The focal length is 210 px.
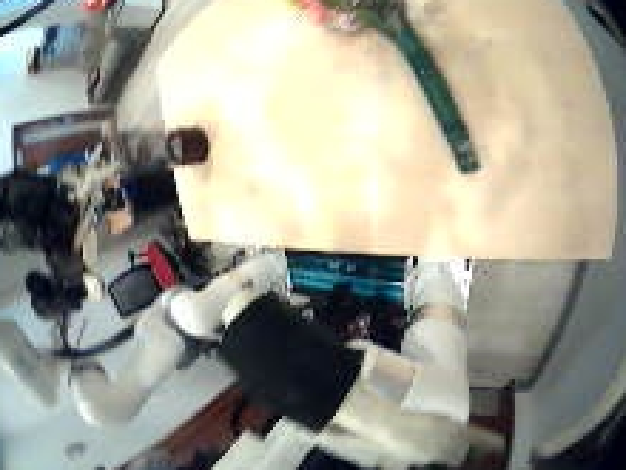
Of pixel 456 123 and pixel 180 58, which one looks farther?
pixel 180 58

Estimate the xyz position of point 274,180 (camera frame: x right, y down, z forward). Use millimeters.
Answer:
(-88, -127, 487)

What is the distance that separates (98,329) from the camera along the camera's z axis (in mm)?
1271

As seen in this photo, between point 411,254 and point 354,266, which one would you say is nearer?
point 411,254

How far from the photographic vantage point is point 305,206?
0.469 m

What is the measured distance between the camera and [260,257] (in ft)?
1.977

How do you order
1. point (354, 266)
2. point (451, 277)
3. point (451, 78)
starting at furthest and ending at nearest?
point (354, 266)
point (451, 277)
point (451, 78)

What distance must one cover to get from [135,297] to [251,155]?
2127 millimetres

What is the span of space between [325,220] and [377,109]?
9.35 inches

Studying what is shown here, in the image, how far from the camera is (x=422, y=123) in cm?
30.7

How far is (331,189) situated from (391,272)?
22.4 centimetres

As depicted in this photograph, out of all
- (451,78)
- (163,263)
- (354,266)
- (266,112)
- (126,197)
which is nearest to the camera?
(451,78)

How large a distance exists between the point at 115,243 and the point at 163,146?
8.260 feet

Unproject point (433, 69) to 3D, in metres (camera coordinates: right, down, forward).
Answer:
(0.184, -0.232, 0.238)

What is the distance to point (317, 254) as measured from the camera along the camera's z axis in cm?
56.2

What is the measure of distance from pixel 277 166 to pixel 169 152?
0.304 metres

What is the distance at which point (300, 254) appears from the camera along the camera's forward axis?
0.588 m

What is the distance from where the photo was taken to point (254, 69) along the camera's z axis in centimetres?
40.5

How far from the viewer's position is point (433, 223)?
1.155 feet

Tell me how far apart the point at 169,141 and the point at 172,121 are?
0.873ft

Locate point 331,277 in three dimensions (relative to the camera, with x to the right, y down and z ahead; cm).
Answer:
(5.0, 11.3, 56.5)

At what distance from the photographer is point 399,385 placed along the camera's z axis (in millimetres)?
183

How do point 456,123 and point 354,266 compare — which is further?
point 354,266
